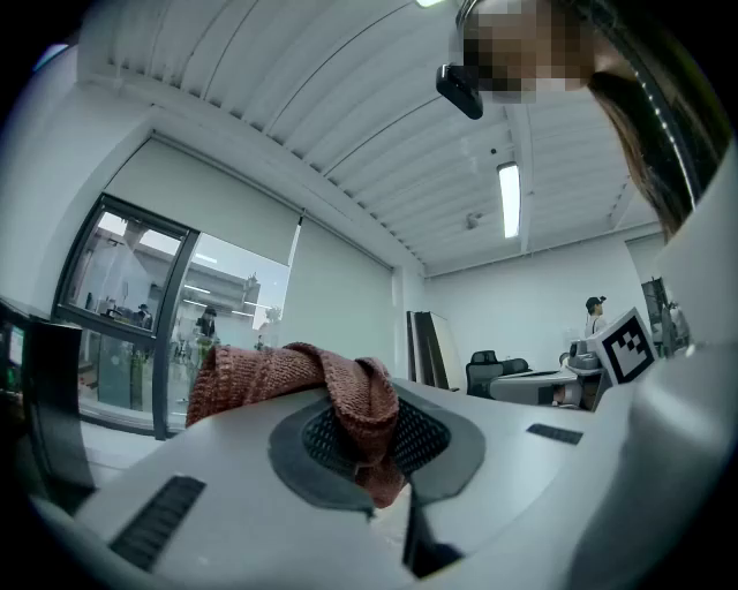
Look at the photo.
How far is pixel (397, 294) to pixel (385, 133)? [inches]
85.5 in
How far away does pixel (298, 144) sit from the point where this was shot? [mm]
1303 mm
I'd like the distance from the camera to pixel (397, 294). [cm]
281.0 cm
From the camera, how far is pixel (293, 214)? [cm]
165.7 cm
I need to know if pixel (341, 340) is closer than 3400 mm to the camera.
Yes
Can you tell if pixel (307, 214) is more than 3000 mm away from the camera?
No
